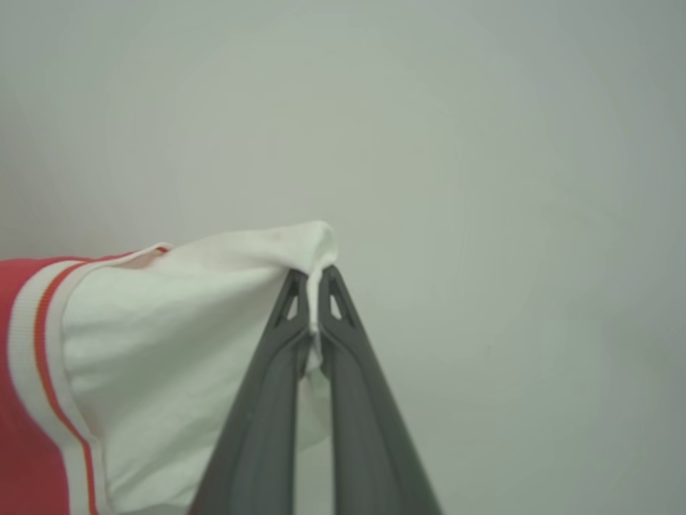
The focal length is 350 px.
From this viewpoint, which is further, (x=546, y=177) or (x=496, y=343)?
(x=496, y=343)

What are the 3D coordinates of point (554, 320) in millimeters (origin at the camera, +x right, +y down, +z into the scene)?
(224, 66, 387)

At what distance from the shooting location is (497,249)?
0.357m

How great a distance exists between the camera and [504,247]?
1.168 ft

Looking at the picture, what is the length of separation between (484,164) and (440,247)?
8.6cm

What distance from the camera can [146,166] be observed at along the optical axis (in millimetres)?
302

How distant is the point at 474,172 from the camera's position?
0.335 metres

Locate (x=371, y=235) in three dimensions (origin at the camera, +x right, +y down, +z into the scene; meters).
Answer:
(0.028, -0.022, 0.346)

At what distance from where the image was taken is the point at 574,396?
39.9 cm

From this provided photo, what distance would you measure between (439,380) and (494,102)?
0.910ft

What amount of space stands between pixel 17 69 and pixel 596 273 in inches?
22.56

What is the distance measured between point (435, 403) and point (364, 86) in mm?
331

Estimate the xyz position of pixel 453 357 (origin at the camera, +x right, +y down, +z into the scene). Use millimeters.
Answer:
(115, 105, 378)

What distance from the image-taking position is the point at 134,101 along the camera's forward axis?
0.288 m

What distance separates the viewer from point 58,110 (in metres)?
0.283

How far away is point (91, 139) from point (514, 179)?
39.0 cm

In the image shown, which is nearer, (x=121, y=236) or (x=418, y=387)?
(x=121, y=236)

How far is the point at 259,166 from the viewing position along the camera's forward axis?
315 millimetres

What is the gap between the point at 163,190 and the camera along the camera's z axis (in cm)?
30.9

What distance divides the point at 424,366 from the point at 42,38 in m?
0.474

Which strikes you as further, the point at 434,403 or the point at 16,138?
the point at 434,403
